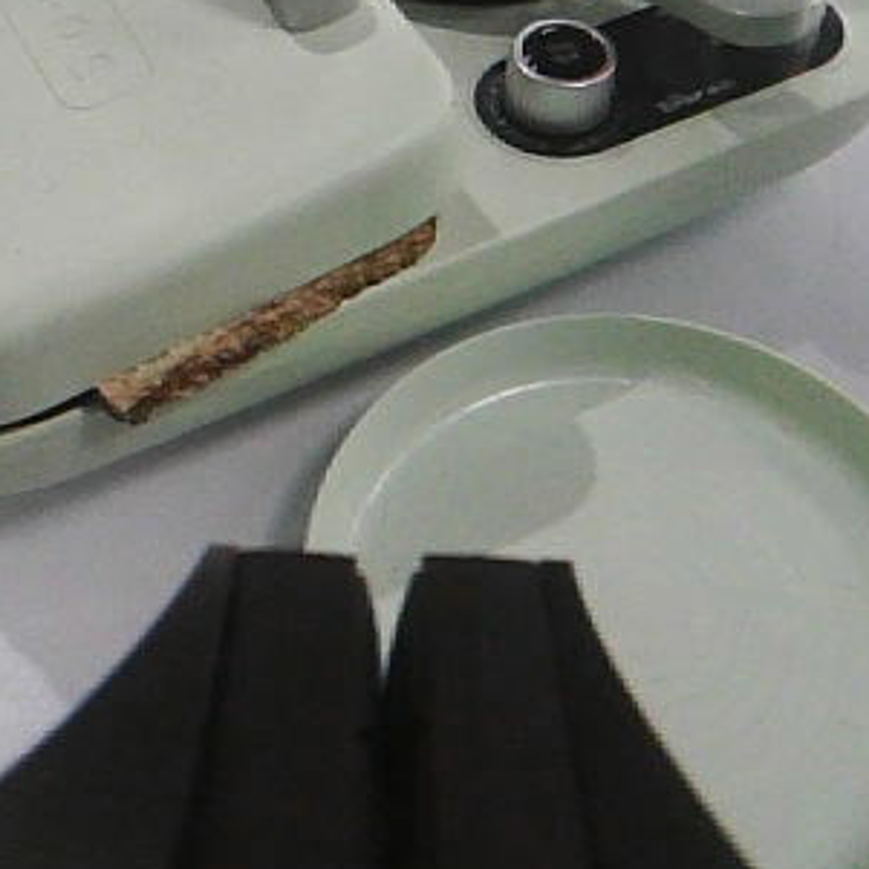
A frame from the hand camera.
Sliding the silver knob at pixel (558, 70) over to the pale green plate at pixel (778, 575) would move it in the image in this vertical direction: down.
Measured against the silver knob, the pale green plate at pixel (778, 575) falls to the right in the image.
